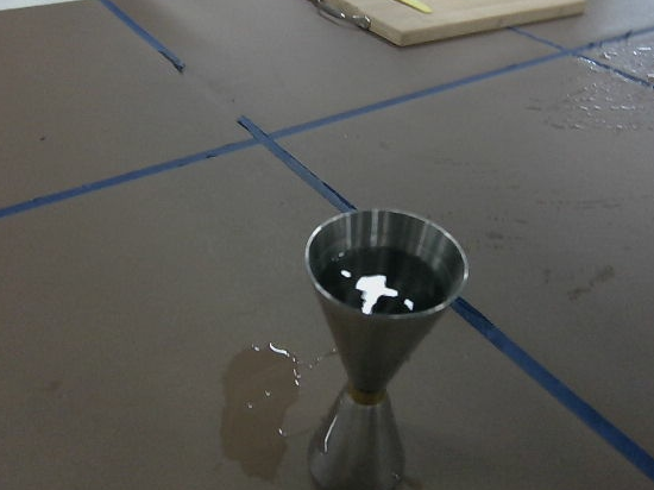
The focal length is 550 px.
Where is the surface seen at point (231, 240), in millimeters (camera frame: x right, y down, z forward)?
(-59, -3, 347)

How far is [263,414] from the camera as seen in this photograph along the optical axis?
25.5 centimetres

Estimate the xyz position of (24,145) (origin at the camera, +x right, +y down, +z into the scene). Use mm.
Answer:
(-225, -74, 420)

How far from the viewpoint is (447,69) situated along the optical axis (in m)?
0.565

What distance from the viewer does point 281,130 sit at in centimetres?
45.5

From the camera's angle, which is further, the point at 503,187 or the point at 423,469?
the point at 503,187

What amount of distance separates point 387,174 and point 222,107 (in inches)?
6.45

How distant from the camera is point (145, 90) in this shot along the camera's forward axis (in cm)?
49.7

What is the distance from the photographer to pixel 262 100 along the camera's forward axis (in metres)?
0.494

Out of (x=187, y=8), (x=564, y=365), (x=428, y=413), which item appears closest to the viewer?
(x=428, y=413)

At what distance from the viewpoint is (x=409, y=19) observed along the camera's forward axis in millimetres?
625

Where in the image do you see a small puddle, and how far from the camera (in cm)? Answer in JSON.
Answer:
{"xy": [255, 408], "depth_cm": 25.8}

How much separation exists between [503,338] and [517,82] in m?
0.349

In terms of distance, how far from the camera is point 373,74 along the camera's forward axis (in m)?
0.549

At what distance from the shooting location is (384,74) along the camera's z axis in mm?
550

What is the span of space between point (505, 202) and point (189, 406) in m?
0.254

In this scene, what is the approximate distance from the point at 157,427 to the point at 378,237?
140mm

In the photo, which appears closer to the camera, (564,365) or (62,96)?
(564,365)
